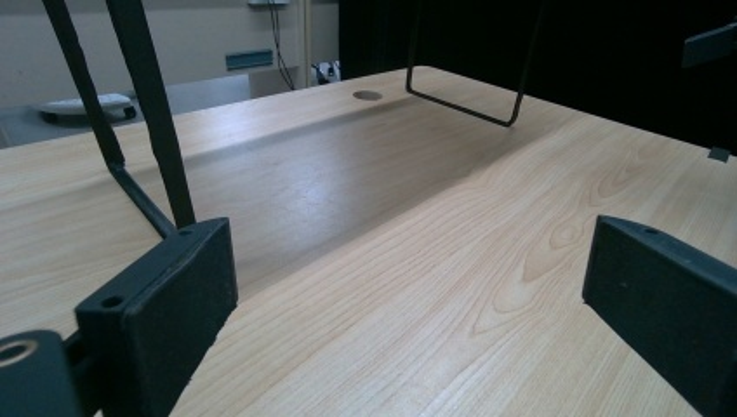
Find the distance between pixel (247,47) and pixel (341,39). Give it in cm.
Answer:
Roughly 42.4 cm.
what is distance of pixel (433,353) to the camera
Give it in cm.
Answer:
Pixel (433,353) sits about 26.4 cm away.
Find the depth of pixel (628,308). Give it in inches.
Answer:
Roughly 3.4 in.
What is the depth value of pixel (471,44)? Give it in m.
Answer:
Around 1.252 m.
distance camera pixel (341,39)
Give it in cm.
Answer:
174.6 cm.
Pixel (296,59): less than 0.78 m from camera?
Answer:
no
